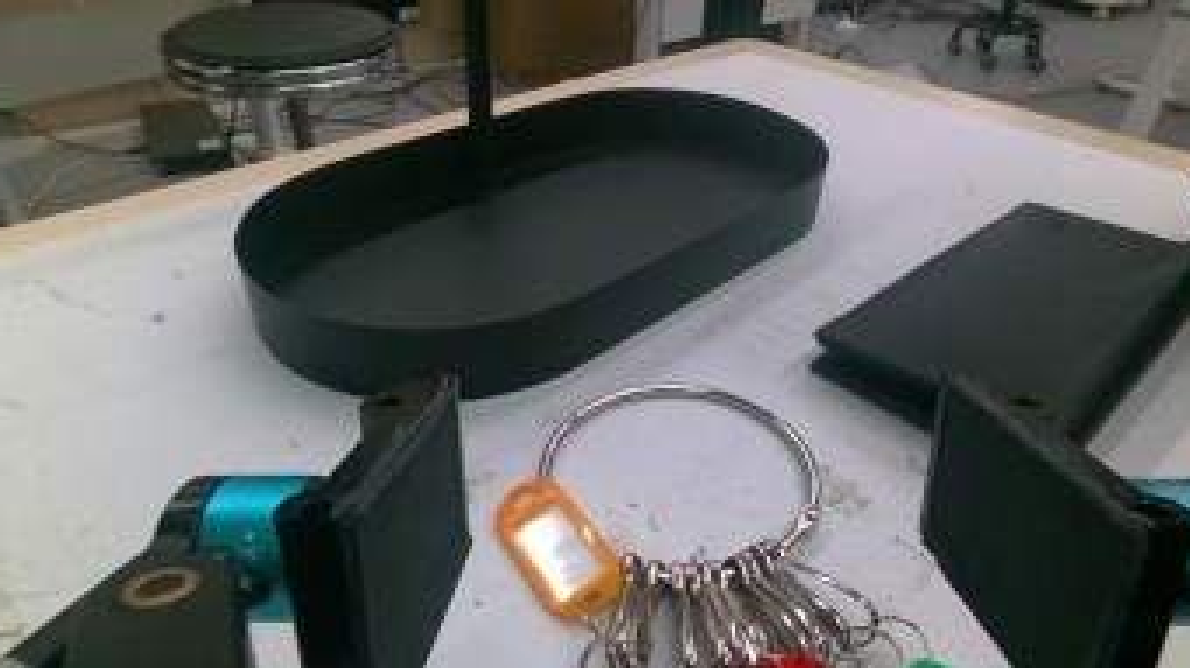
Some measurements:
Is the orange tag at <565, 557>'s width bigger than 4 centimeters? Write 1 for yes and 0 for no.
0
